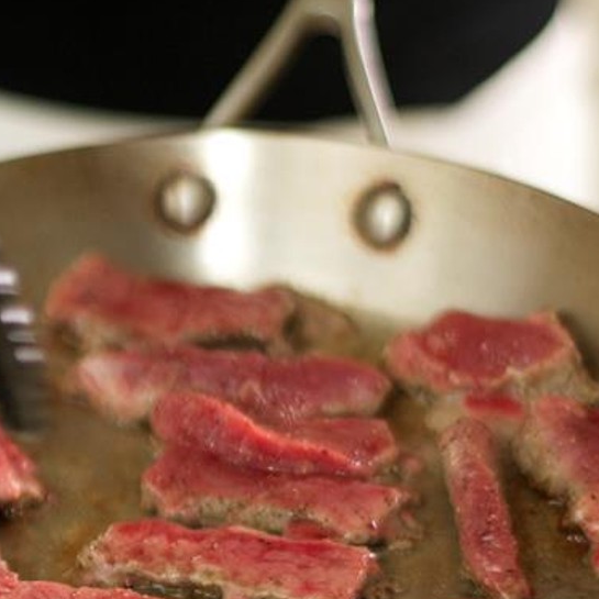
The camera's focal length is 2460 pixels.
The photo places the meat with pink center at column 228, row 380 at a depth of 27 inches.
The depth of point column 586, row 472 is 25 inches.
Looking through the camera, point column 42, row 490 is about 26 inches away.
The estimated depth of point column 416, row 497 from the camera is 26 inches.
The distance between the camera and point column 286, row 325 comes out to 28 inches.
